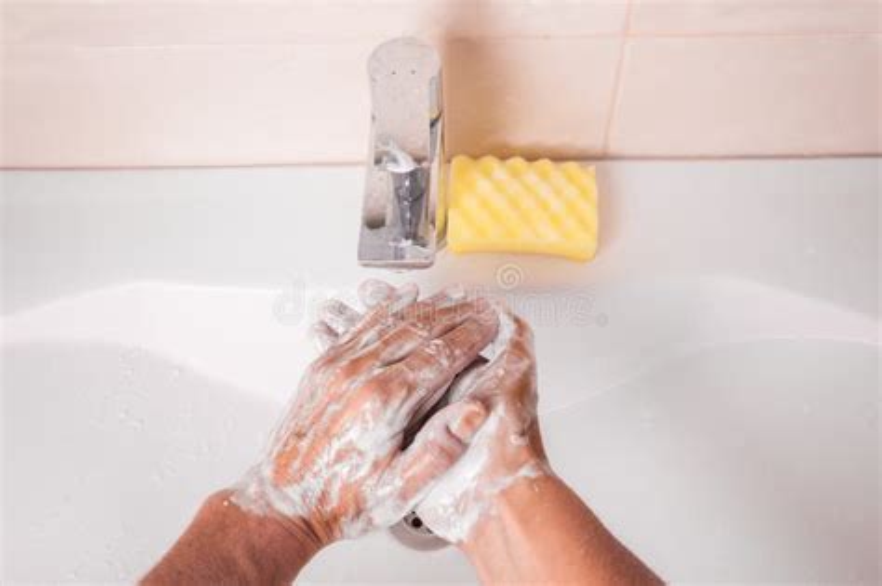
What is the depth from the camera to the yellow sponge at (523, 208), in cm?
65.1
